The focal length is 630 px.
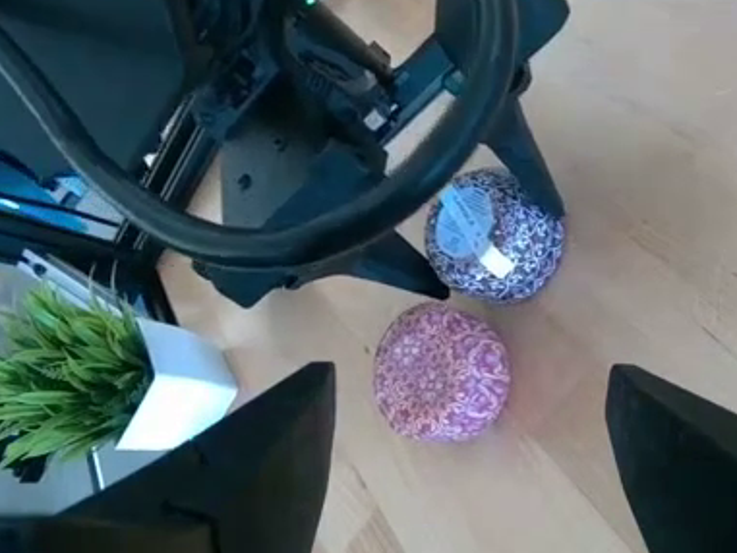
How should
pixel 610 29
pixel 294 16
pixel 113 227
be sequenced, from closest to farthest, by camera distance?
1. pixel 294 16
2. pixel 610 29
3. pixel 113 227

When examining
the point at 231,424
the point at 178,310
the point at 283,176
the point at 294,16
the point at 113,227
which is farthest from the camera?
the point at 113,227

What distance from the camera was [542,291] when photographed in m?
0.29

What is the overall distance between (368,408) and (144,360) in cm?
15.4

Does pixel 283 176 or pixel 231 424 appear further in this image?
pixel 283 176

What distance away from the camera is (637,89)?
10.99 inches

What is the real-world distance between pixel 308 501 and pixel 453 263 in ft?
0.65

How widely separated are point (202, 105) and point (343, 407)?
20.3 cm

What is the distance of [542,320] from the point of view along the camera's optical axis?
286 mm

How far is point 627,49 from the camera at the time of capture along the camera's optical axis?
28.8cm

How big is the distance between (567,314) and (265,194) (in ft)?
0.49

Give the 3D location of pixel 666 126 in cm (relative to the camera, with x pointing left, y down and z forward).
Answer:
(-13.0, -6.5, 26.4)

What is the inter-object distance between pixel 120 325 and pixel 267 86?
0.24 m

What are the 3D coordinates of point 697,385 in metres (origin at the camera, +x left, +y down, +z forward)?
(-0.125, 0.042, 0.229)

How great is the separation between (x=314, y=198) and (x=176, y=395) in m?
0.27

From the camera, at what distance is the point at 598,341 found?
26.3 cm

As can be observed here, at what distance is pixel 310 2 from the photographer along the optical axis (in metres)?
0.23

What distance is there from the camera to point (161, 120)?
0.16m

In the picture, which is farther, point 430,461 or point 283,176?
point 430,461

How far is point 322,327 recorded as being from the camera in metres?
0.41

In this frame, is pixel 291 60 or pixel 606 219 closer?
pixel 291 60

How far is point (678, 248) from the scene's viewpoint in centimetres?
24.7

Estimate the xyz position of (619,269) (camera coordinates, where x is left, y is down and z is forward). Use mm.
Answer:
(-109, -3, 264)
